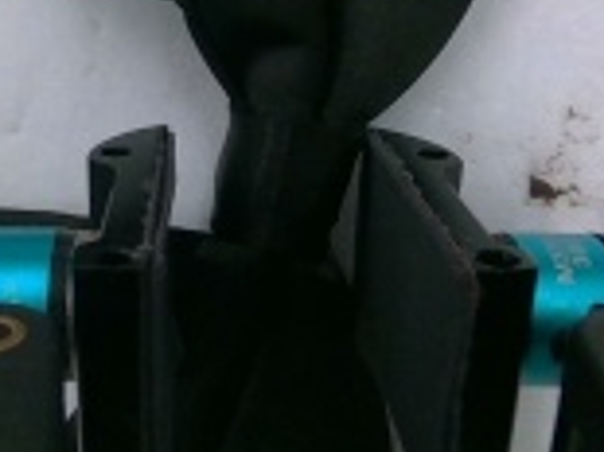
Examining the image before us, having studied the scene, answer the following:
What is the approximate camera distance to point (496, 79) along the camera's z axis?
0.112m

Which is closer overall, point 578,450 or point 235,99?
point 578,450

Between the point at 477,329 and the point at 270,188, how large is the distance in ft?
0.094

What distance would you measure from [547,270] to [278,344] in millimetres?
30

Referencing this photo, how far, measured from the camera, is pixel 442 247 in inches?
2.96

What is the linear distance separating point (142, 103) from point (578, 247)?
0.061m

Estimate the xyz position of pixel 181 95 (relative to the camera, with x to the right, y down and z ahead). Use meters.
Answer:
(-0.017, -0.018, 0.115)

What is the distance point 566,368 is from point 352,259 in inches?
1.11

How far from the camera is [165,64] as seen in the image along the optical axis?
0.115 m

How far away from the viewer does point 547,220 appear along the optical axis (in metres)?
0.114

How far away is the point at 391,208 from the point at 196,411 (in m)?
0.031

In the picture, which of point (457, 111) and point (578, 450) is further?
point (457, 111)

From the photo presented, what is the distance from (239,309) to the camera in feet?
0.299

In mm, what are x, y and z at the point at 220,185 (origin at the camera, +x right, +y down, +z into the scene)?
(-9, -5, 94)

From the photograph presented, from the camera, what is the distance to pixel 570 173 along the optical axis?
0.371 ft

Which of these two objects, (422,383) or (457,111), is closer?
(422,383)

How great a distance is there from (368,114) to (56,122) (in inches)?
1.87

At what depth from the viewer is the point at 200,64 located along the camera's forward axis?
0.114 metres

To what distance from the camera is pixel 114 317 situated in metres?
0.070

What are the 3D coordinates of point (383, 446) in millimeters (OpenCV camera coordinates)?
(9, 25, 100)

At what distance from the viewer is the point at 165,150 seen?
0.092 m
